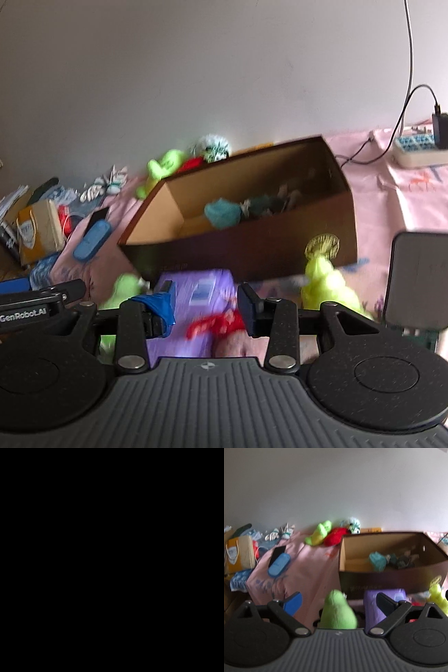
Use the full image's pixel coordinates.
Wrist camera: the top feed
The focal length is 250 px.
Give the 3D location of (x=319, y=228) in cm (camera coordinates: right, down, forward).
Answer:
(10.8, 0.5, 27.7)

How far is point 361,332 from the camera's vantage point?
0.233 ft

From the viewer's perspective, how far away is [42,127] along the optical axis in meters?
0.91

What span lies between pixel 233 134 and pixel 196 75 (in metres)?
0.21

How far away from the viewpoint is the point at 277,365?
55 millimetres

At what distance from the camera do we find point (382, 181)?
0.41m

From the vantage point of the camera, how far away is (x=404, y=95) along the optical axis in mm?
504

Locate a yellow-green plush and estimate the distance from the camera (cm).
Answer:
[329,282], 25.7 cm

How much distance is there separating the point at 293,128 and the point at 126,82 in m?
0.55

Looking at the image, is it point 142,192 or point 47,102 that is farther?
point 47,102

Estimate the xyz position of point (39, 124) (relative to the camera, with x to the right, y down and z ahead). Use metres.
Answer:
(-0.856, -0.473, 0.907)

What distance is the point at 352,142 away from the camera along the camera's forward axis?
1.907 feet

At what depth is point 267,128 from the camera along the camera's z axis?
69.8 cm

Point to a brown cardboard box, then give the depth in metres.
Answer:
(253,254), 0.311 metres

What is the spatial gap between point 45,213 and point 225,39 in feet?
2.60

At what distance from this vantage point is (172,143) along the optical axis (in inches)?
32.08

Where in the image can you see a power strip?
[426, 151]

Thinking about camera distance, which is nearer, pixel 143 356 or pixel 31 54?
pixel 143 356

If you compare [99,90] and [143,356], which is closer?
[143,356]

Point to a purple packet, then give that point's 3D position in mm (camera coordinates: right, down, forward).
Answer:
(198, 296), at (-28, 83, 284)

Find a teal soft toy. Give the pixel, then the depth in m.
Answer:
(221, 213), 0.448 m

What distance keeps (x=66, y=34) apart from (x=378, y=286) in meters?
1.13

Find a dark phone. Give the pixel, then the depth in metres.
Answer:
[422,279], 0.159 metres
